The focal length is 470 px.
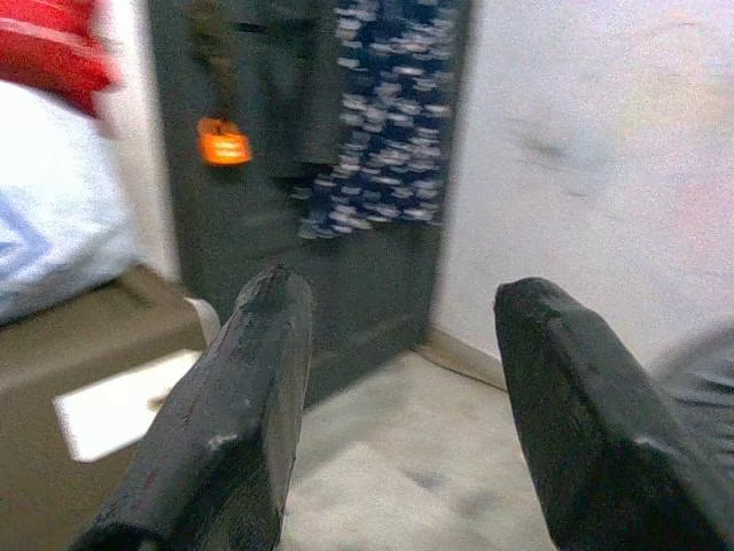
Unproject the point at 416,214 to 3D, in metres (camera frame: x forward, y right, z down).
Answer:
(1.113, 0.120, -0.139)

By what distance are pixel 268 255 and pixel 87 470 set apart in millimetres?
647

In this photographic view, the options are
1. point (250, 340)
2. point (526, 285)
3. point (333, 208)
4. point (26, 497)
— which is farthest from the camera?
point (333, 208)

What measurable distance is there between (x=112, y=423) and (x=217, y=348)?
34.2 cm

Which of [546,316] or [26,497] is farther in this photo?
[26,497]

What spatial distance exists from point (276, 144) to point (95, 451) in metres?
0.640

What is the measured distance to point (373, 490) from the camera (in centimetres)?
100.9

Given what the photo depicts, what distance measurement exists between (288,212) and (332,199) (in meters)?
0.094

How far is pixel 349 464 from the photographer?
3.506 feet

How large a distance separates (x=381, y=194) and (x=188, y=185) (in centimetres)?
42.7

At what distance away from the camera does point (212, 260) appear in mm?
881

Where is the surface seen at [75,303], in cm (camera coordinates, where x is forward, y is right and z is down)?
(42.2, -26.3, 2.8)

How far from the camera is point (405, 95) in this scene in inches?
39.50

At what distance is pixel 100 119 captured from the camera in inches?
19.55

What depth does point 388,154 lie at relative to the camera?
1040mm

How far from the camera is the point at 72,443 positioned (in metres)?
0.332

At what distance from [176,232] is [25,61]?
43.1cm

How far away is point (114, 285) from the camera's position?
1.480ft

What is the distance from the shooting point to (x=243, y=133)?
0.843 m

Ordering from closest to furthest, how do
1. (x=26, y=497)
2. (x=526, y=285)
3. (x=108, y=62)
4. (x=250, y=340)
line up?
(x=250, y=340), (x=526, y=285), (x=26, y=497), (x=108, y=62)

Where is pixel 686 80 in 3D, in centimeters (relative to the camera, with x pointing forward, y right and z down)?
(89.1, 61.2, -36.7)

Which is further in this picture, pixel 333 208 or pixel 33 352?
pixel 333 208

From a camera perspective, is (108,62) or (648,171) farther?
(648,171)
